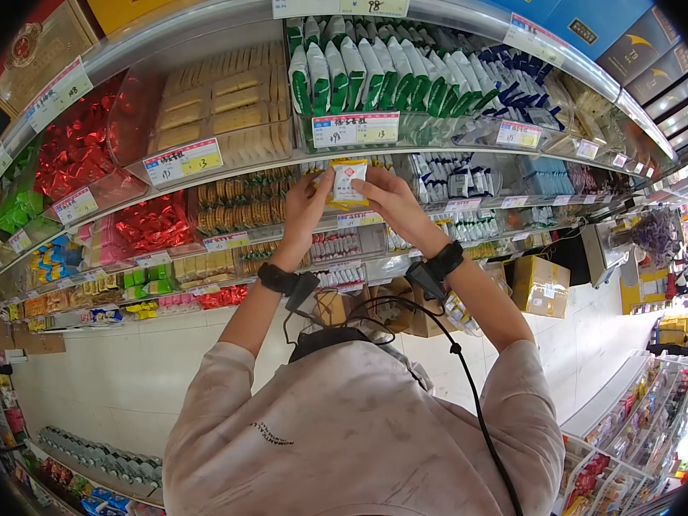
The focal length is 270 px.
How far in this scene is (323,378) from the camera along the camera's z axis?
396mm

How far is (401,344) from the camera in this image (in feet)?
4.92

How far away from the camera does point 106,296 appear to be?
28.33 inches

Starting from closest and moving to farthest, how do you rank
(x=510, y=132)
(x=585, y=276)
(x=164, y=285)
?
(x=510, y=132)
(x=164, y=285)
(x=585, y=276)

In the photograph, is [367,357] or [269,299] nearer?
[269,299]

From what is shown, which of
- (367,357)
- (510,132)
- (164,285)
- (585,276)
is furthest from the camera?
(585,276)

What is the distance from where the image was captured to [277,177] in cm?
61.7

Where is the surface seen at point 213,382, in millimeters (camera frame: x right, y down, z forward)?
(-179, 168, 300)

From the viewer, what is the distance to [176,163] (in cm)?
25.8

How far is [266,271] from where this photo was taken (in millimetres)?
393

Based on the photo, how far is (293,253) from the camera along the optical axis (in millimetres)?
404

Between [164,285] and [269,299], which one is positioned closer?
[269,299]

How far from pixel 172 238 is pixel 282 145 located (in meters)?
0.41

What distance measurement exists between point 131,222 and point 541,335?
98.29 inches

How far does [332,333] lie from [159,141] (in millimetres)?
525

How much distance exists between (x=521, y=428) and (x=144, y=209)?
2.648 ft

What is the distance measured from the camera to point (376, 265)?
115.1 cm

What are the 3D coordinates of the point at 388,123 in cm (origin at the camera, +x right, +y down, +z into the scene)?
(5.4, -16.5, 29.0)

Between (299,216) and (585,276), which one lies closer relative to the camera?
(299,216)

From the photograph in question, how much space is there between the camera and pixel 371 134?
297 millimetres

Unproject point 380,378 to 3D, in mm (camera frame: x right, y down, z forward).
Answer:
(70, 232, 468)

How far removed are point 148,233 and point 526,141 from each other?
844 mm

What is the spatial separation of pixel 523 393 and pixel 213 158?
0.47 metres
